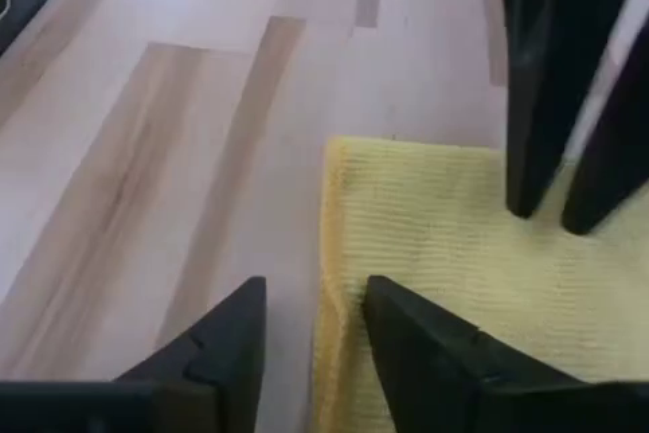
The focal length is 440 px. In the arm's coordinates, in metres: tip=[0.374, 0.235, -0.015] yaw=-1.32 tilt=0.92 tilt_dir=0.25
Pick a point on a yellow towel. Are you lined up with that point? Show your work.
Yellow towel: at (589, 300)
Spot straight below the gripper: (316, 296)
Gap right in the image ≈ 0.070 m
Gap up in the image ≈ -0.002 m
Image right, in the arm's axes = (cos(yaw), sin(yaw)) = (cos(-1.32), sin(-1.32)) = (0.248, -0.969)
Image up, in the arm's axes = (-sin(yaw), cos(yaw)) = (0.969, 0.248)
Move = gap right * image right + gap up * image up = 0.070 * (0.248, -0.969) + (-0.002) * (0.969, 0.248) = (0.015, -0.068) m
New position = tip + move = (0.374, 0.235) + (0.015, -0.068) = (0.389, 0.167) m
Length of the move = sqrt(0.015^2 + (-0.068)^2) = 0.070 m
Lined up (within 0.02 m)? 0.070 >= 0.02, so no
